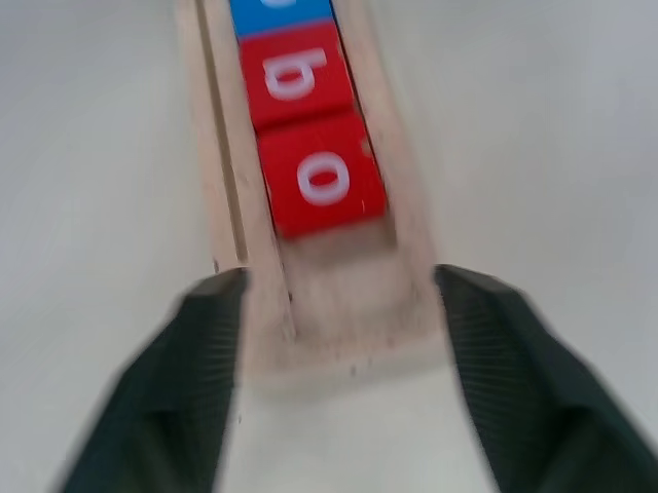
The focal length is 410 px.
| the spot at pixel (x=256, y=196) camera distance | 120 millimetres. |
| the spot at pixel (x=256, y=196) to the spot at pixel (x=365, y=174) straight line | 33 millimetres. |
| Euclidean the spot at pixel (x=296, y=108)–the spot at pixel (x=321, y=213) | 32 millimetres. |
| the spot at pixel (x=321, y=213) range from camera | 112 millimetres. |
| depth to the spot at pixel (x=296, y=108) | 117 millimetres. |
